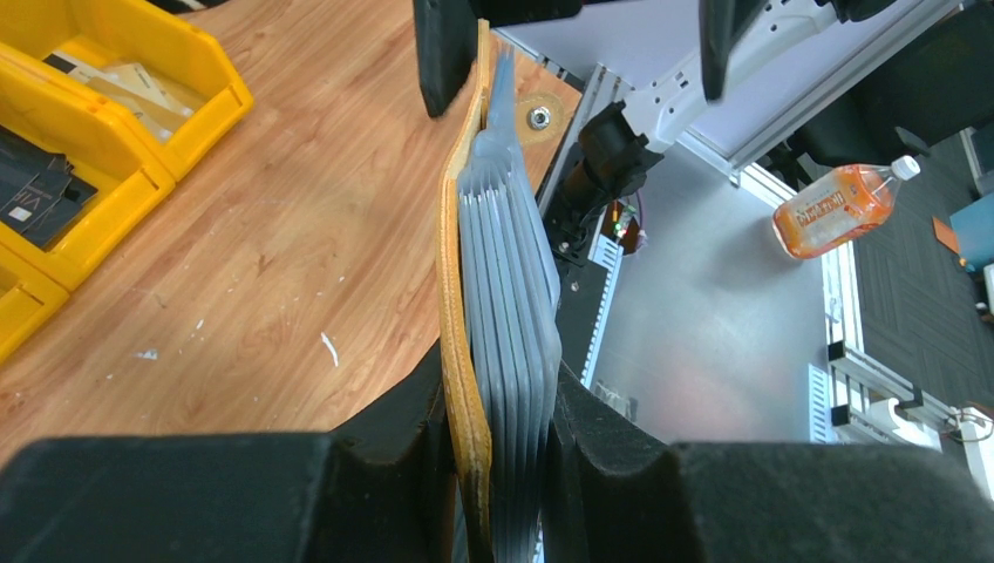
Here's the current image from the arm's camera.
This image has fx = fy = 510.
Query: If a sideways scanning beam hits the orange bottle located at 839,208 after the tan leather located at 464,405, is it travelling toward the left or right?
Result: Right.
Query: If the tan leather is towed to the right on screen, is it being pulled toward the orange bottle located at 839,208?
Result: Yes.
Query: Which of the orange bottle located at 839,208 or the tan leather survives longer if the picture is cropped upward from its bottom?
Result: The orange bottle.
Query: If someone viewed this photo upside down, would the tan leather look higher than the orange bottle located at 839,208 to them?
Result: Yes.
